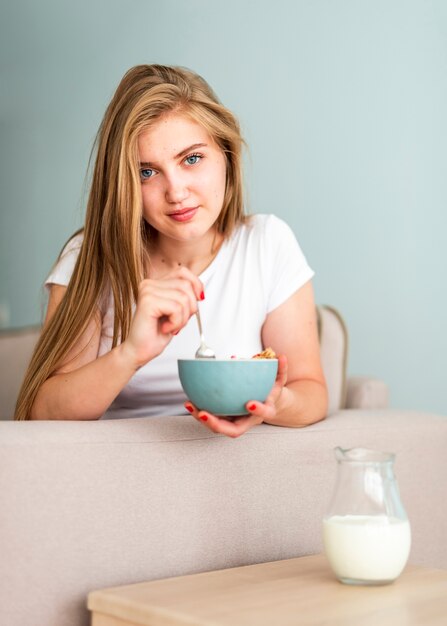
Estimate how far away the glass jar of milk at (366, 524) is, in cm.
166.3
